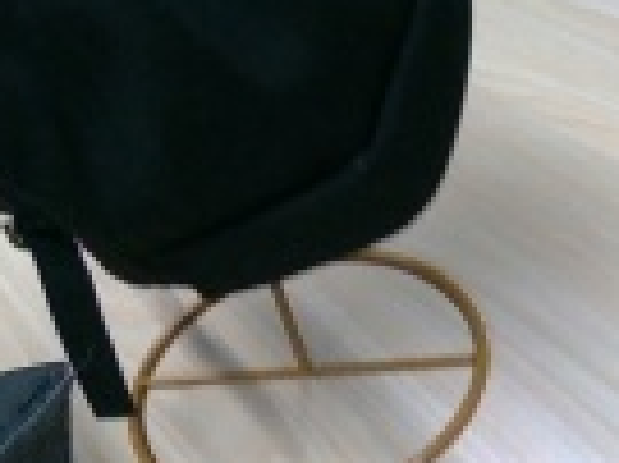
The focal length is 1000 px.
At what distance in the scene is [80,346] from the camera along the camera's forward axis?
0.337 m

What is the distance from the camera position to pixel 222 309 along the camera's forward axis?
479mm

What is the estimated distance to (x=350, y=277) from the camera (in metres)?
0.474

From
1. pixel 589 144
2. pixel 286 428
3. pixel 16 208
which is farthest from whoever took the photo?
pixel 589 144

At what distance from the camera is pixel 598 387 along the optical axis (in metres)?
0.383

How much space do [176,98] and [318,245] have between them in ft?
0.185

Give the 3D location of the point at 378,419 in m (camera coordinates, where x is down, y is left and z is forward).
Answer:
(0.077, -0.028, 0.398)

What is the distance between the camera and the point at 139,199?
0.271 meters

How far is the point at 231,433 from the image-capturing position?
412 millimetres

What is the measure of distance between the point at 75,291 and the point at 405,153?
12.4cm

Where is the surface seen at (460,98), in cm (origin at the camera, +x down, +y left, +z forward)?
(-3.7, -4.3, 28.6)

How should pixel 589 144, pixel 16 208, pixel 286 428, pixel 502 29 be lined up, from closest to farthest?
pixel 16 208 → pixel 286 428 → pixel 589 144 → pixel 502 29

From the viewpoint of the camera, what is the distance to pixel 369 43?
0.262 metres

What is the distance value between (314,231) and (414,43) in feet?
0.185

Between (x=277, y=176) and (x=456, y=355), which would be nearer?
(x=277, y=176)

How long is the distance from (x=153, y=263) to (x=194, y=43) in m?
0.070

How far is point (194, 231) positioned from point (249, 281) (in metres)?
0.028

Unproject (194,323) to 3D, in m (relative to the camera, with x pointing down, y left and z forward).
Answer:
(0.045, 0.055, 0.476)

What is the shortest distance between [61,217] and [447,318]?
20.1 centimetres

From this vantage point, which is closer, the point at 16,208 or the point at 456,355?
the point at 16,208

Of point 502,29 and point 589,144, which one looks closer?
point 589,144

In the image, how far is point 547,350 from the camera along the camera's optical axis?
0.405m

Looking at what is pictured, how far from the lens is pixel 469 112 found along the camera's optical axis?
560mm
